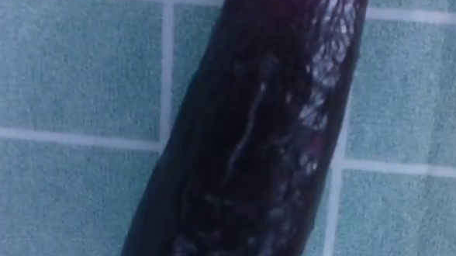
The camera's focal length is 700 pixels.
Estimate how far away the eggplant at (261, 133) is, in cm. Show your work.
Real size ~ 3.7 cm
Edges: (181, 102), (330, 160)
Size in pixels = sqrt((330 - 181)**2 + (160 - 102)**2) = 160 px
Depth = focal length * real size / size in pixels = 700 * 3.7 / 160 = 16.2 cm
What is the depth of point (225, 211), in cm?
15.7
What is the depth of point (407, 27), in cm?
17.8
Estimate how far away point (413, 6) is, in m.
0.176
